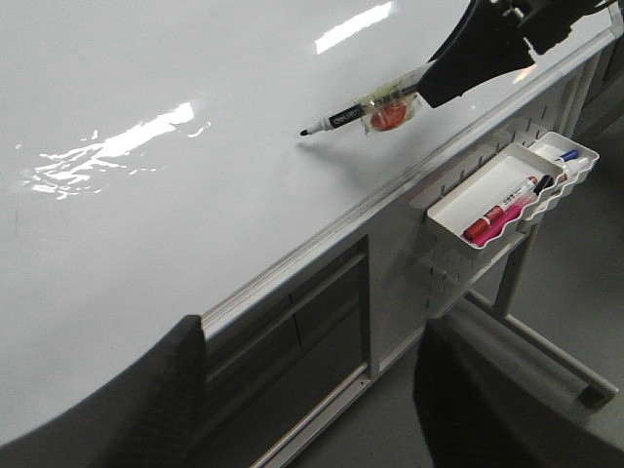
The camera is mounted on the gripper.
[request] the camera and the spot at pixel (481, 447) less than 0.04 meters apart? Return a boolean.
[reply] false
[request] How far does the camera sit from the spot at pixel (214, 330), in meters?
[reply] That's 0.367 meters.
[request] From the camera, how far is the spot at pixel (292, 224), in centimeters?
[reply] The depth is 40.4 centimeters.
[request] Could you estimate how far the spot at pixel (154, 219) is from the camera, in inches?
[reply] It's roughly 13.6 inches from the lens.
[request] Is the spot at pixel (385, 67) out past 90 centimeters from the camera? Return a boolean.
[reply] false
